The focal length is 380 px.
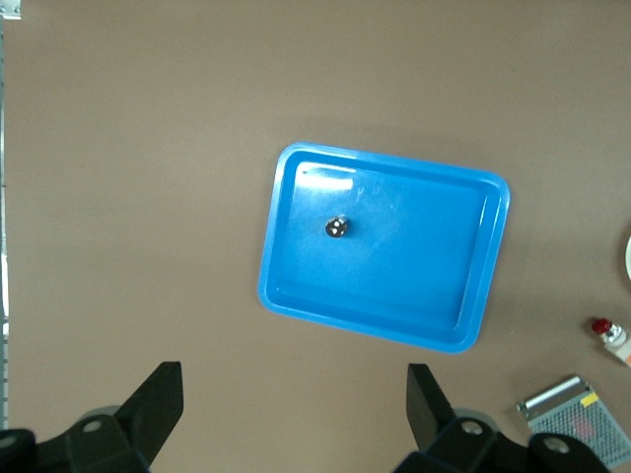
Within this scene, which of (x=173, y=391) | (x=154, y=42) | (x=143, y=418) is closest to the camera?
(x=143, y=418)

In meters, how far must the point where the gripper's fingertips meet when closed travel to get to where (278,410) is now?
0.53

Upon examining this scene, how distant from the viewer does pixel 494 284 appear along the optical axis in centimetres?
56.5

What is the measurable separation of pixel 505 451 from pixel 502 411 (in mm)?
572

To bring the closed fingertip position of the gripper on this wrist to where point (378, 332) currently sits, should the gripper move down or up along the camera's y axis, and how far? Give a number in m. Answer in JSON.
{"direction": "down", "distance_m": 0.076}

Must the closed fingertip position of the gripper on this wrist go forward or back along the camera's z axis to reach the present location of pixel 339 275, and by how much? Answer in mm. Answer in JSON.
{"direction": "forward", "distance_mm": 439}

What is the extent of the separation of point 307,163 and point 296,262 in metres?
0.16

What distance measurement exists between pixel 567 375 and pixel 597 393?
0.05 meters

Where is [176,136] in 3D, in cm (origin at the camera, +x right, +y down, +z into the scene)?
(-23.3, -17.2, 62.7)

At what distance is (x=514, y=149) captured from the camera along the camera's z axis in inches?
21.35

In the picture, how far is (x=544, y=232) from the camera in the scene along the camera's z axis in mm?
546

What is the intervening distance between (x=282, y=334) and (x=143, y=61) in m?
0.51

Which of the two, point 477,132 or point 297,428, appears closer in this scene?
point 477,132

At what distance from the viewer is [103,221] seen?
0.67 m

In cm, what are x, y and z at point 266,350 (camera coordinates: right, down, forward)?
(-8.7, 18.3, 63.7)

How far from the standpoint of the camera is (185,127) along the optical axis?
24.52 inches

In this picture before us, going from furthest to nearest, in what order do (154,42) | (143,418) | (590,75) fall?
1. (154,42)
2. (590,75)
3. (143,418)

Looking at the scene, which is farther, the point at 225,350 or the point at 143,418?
the point at 225,350

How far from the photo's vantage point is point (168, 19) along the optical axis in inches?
24.02

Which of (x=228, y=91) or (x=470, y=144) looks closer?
(x=470, y=144)

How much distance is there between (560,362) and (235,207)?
0.55 metres

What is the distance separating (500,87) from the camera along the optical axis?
537mm

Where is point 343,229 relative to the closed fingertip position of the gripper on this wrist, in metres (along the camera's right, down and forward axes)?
(0.046, -0.079, 0.386)

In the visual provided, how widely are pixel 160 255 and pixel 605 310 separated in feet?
2.28

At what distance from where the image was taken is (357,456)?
62.8 cm

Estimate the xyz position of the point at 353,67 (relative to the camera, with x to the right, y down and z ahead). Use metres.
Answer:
(0.052, -0.259, 0.569)

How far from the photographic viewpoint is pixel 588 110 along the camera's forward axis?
52.1 cm
